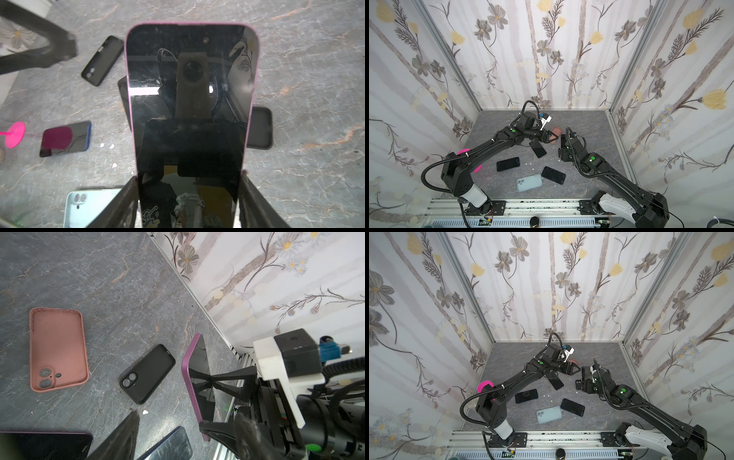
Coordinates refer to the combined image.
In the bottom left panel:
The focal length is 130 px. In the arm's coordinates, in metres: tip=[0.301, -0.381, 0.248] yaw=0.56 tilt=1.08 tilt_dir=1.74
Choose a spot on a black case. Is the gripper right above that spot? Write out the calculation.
Black case: at (147, 374)
Going straight down, the gripper lands at: (119, 418)
Offset right in the picture ≈ 0.047 m
Offset up in the picture ≈ 0.092 m
Picture right, in the arm's axes = (cos(yaw), sin(yaw)) = (cos(0.56), sin(0.56)) = (0.847, 0.531)
Picture up, in the arm's axes = (-sin(yaw), cos(yaw)) = (-0.531, 0.847)
Move = offset right × picture right + offset up × picture up = 0.047 × (0.847, 0.531) + 0.092 × (-0.531, 0.847) = (-0.009, 0.103) m
Goal = tip + move = (0.301, -0.381) + (-0.009, 0.103) = (0.292, -0.278) m
Distance to move = √((-0.009)² + 0.103²) = 0.103 m
Lined up (within 0.02 m)? 0.103 ≥ 0.02, so no
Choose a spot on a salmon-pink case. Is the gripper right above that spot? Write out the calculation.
Salmon-pink case: at (57, 348)
Going straight down, the gripper lands at: (119, 418)
Offset right in the picture ≈ -0.133 m
Offset up in the picture ≈ 0.109 m
Picture right, in the arm's axes = (cos(yaw), sin(yaw)) = (cos(0.56), sin(0.56)) = (0.847, 0.531)
Picture up, in the arm's axes = (-sin(yaw), cos(yaw)) = (-0.531, 0.847)
Move = offset right × picture right + offset up × picture up = -0.133 × (0.847, 0.531) + 0.109 × (-0.531, 0.847) = (-0.171, 0.022) m
Goal = tip + move = (0.301, -0.381) + (-0.171, 0.022) = (0.130, -0.359) m
Distance to move = √((-0.171)² + 0.022²) = 0.172 m
Lined up (within 0.02 m)? 0.172 ≥ 0.02, so no
